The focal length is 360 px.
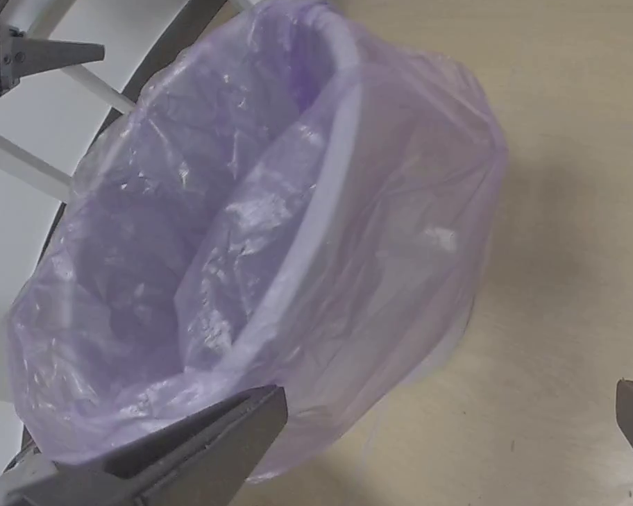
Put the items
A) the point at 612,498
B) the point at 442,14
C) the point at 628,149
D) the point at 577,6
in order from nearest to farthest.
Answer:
1. the point at 612,498
2. the point at 628,149
3. the point at 577,6
4. the point at 442,14

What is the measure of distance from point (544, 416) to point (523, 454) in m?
0.036

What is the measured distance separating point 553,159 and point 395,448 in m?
0.309

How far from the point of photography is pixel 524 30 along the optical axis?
0.344 metres

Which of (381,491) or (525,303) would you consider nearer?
(525,303)

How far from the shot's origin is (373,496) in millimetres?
302

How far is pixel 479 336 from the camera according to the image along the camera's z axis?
0.284m

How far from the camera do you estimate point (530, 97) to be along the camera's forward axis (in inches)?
12.36

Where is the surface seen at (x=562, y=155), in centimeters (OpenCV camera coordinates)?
(22.8, -9.2, 27.7)

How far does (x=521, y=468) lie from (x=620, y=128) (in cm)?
32.2

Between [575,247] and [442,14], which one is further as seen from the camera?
[442,14]

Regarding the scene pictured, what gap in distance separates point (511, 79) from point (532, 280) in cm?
23.8

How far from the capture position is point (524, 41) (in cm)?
33.9

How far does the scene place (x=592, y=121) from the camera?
26.3 centimetres

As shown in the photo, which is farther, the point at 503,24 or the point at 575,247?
the point at 503,24

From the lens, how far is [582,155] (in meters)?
0.263

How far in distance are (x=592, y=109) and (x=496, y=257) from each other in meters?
0.186

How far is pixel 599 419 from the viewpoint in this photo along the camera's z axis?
20.3 cm

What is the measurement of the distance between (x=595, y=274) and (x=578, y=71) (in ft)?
0.763

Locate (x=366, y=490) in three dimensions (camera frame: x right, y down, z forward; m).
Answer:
(0.032, 0.220, 0.308)

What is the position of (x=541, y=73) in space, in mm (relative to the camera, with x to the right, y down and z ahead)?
(239, -202, 314)

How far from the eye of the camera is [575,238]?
252mm

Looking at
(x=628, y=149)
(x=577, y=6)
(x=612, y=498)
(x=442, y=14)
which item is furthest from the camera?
(x=442, y=14)
